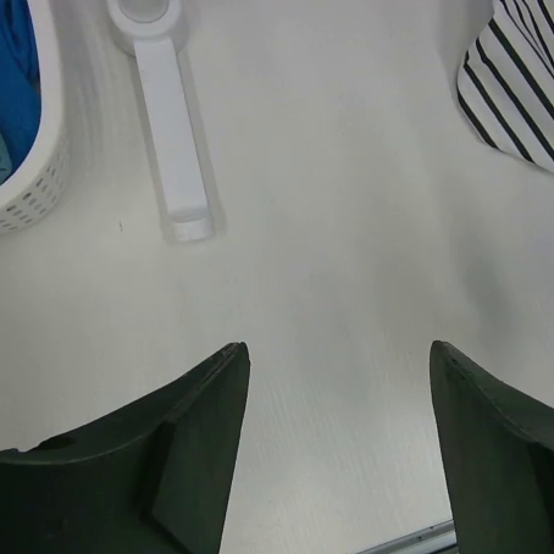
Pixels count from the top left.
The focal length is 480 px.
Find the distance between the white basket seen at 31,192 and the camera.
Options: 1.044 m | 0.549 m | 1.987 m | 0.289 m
0.289 m
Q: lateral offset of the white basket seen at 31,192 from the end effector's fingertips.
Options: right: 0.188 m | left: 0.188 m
left: 0.188 m
